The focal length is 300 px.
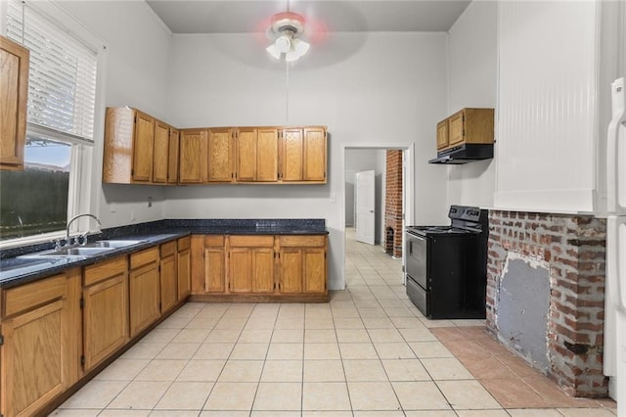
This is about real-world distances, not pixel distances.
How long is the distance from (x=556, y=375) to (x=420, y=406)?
1080mm

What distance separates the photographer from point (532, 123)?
8.11 ft

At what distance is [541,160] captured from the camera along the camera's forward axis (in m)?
2.37

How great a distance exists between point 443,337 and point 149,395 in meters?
2.55

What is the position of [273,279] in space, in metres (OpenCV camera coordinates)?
(-0.51, 0.91, 3.90)

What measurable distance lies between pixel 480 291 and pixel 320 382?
2.22m

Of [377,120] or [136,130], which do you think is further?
[377,120]

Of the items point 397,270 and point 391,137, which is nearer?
point 391,137

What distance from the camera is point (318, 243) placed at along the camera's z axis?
3926mm

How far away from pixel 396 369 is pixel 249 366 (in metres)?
1.17

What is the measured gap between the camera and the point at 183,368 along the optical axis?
2.41 metres

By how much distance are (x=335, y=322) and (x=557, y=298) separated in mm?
1986

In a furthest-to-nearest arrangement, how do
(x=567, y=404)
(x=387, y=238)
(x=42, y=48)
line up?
1. (x=387, y=238)
2. (x=42, y=48)
3. (x=567, y=404)

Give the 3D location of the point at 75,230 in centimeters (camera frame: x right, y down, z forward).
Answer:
(-228, 21, 291)

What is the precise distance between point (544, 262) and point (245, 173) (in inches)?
135

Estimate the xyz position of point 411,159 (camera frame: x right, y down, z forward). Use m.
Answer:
(1.48, -0.74, 4.57)

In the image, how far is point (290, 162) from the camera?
4.19 m

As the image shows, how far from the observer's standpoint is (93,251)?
2645 mm

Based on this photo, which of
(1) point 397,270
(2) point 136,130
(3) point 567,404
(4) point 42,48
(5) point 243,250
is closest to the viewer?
(3) point 567,404

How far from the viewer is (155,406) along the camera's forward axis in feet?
6.46

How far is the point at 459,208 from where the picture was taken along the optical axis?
3961 millimetres

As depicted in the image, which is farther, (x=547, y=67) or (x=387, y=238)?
(x=387, y=238)

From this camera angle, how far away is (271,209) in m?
4.56
